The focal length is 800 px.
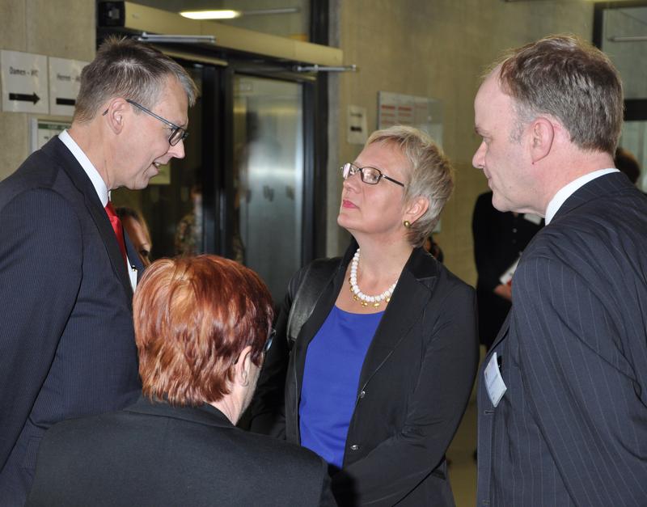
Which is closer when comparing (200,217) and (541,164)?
(541,164)

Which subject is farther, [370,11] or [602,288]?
[370,11]

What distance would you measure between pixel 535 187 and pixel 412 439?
2.83 ft

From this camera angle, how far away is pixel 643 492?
55.1 inches

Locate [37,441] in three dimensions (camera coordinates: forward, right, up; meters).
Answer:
(1.89, -0.67, -0.44)

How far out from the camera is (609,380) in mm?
1383

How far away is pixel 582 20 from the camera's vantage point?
339 inches

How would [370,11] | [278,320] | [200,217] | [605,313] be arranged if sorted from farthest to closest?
1. [370,11]
2. [200,217]
3. [278,320]
4. [605,313]

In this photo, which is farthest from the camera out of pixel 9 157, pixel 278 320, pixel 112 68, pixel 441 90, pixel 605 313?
pixel 441 90

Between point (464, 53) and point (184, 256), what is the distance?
646 cm

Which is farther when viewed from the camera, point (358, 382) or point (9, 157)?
point (9, 157)

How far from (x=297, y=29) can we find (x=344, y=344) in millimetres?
3718

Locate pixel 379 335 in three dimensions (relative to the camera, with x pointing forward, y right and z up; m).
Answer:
(2.27, 0.16, -0.23)

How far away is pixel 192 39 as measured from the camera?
4.05 meters

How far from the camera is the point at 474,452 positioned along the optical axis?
18.4 feet

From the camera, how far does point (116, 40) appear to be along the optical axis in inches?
88.5

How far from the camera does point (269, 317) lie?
151cm

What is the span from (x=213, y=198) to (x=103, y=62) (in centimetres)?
269

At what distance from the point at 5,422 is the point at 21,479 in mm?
161

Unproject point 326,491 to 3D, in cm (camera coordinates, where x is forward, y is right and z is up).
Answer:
(131, 0, -39)

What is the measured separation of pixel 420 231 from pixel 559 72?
999 mm

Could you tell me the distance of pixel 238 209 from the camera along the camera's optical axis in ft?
16.7

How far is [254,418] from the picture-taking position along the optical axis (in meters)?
2.62
